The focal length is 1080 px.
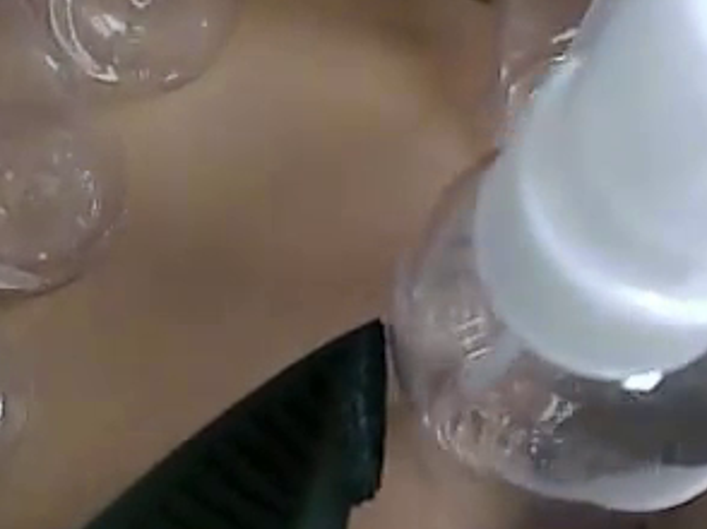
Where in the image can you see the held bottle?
(638, 251)

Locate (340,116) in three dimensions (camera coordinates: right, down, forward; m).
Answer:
(-0.003, -0.030, 0.220)

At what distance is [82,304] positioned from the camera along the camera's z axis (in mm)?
211

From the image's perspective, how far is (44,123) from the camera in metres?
0.223

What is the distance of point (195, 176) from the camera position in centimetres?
21.9

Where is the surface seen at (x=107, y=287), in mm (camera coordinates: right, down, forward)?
(-46, 4, 212)

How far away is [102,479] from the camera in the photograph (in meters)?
0.199

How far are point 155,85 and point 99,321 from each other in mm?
49

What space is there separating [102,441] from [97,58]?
7.7 centimetres

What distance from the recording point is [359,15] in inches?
8.97

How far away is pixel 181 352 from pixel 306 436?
0.095 m

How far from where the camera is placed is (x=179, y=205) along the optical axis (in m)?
0.217

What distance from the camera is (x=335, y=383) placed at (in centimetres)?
12.4

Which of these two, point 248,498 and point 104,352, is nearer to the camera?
point 248,498

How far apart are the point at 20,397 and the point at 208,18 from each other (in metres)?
0.083

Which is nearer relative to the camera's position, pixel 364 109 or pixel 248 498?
pixel 248 498

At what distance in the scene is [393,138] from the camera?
0.218 m
